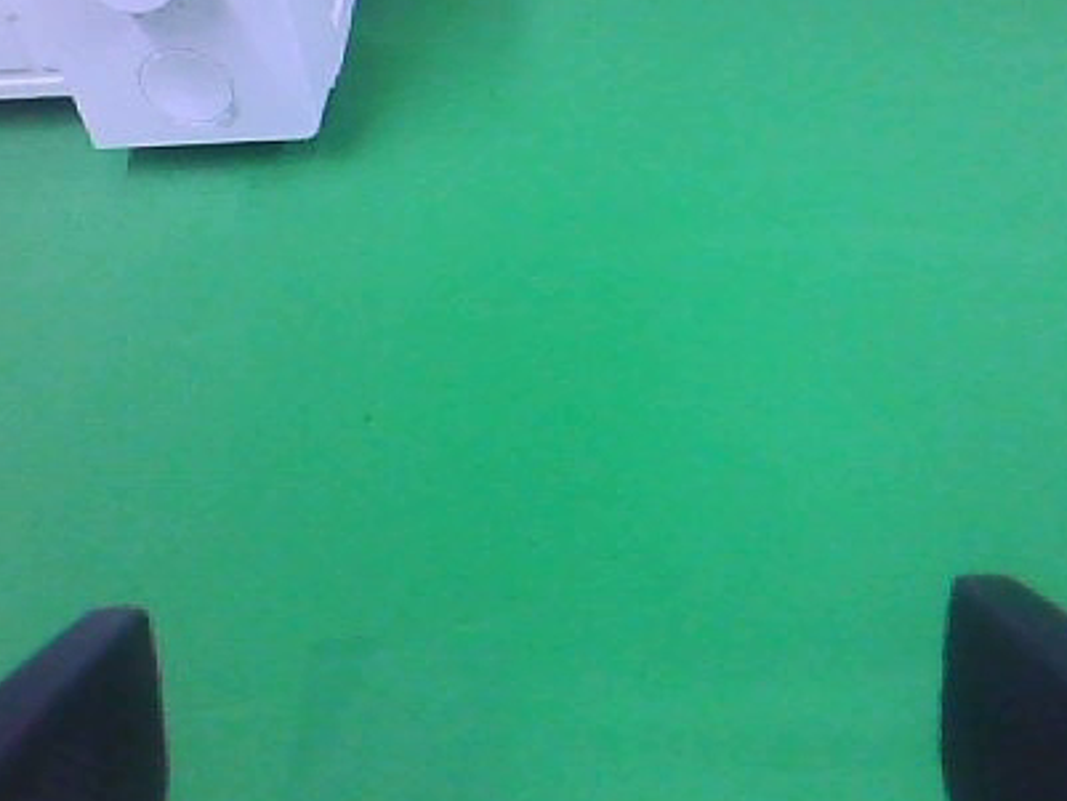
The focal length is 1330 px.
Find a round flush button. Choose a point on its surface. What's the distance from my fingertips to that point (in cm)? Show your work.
Where the fingertips would meet: at (588, 784), depth ≈ 11.6 cm
Round flush button: at (187, 83), depth ≈ 49.9 cm
Ahead = object depth − fingertip depth = 49.9 − 11.6 = 38.3 cm
Right of the fingertips ≈ -13.4 cm
Down from the fingertips ≈ -13.3 cm
Total distance = √(ahead² + right² + down²) = √(38.3² + (-13.4)² + (-13.3)²) = 42.7 cm
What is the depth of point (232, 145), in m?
0.549
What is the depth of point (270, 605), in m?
0.409
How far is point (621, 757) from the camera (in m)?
0.369
